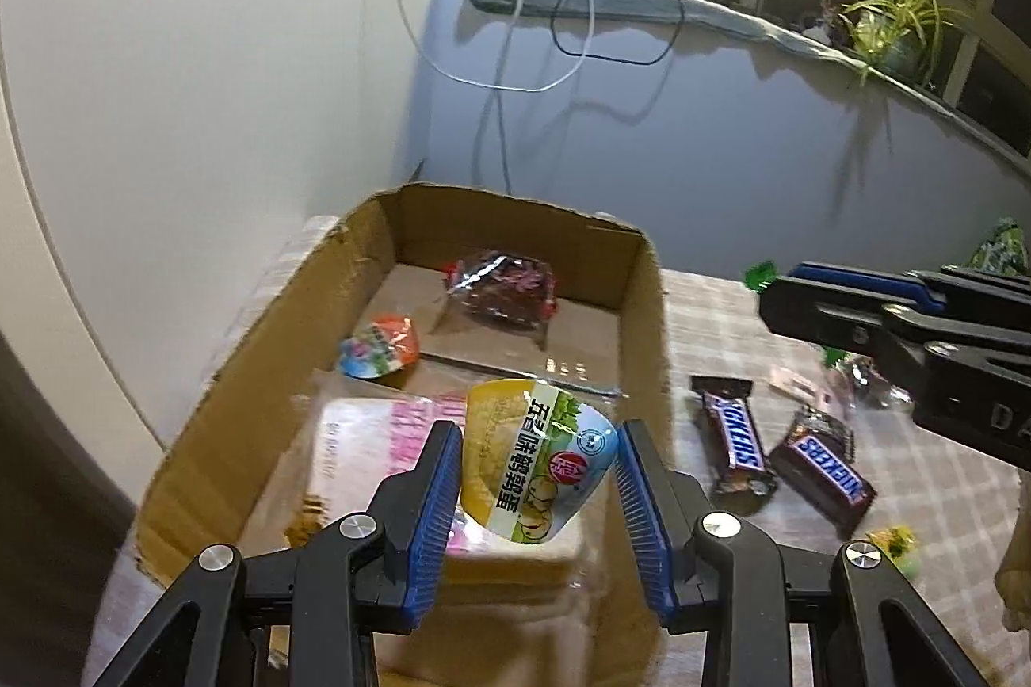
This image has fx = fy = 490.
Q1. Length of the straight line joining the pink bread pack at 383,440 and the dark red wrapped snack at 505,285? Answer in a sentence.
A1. The distance from the pink bread pack at 383,440 to the dark red wrapped snack at 505,285 is 12.6 cm.

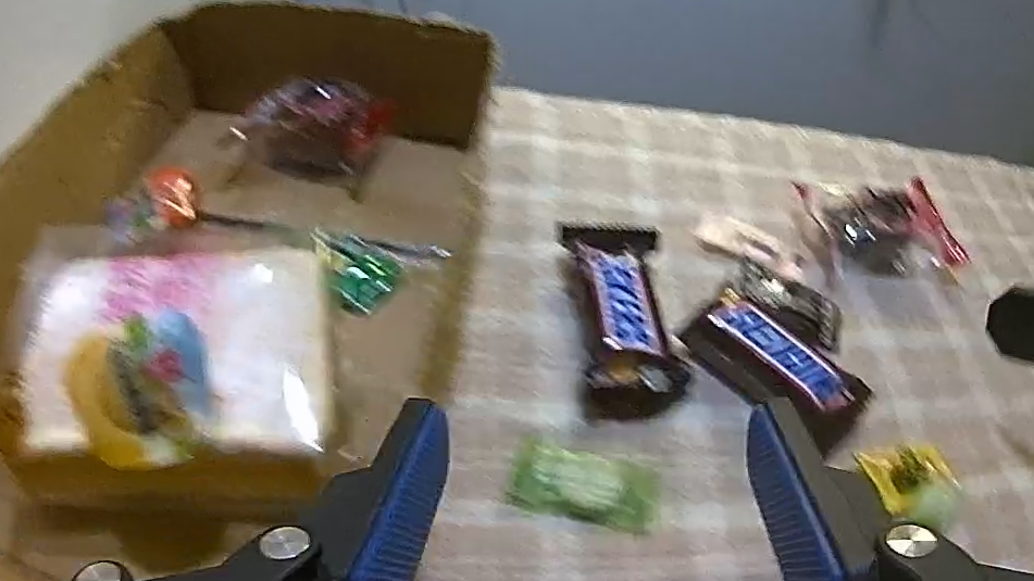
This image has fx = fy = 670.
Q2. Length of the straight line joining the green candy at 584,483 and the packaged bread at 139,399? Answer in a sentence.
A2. The distance from the green candy at 584,483 to the packaged bread at 139,399 is 13.3 cm.

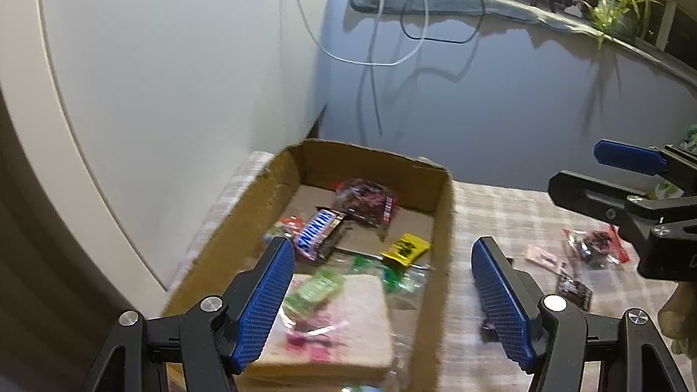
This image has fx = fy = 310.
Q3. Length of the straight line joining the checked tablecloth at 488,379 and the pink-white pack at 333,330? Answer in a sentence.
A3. The distance from the checked tablecloth at 488,379 to the pink-white pack at 333,330 is 13.1 cm.

